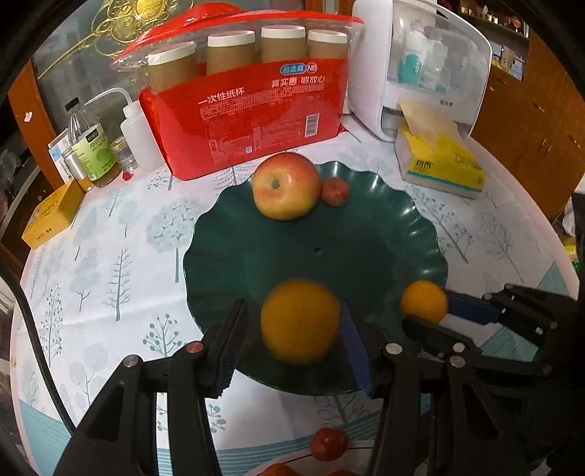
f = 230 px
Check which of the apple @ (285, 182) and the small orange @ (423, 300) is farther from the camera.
The apple.
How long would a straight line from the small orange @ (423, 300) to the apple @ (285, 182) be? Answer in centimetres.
14.9 cm.
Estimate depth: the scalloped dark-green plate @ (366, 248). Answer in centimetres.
21.3 cm.
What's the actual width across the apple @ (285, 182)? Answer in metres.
0.065 m.
